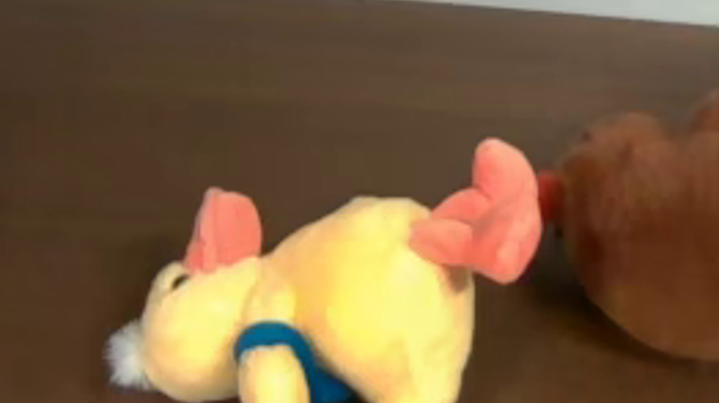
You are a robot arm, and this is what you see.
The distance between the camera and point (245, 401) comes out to two hundred eighty-nine millimetres.
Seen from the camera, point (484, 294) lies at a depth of three hundred seventy-four millimetres.
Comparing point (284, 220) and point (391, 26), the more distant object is point (391, 26).
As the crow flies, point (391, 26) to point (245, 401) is three hundred sixty millimetres.
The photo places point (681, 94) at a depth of five hundred sixteen millimetres.
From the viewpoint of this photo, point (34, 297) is three hundred eighty-three millimetres away.
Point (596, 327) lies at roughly three hundred fifty-four millimetres from the camera.
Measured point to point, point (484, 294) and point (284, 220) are one hundred two millimetres apart.
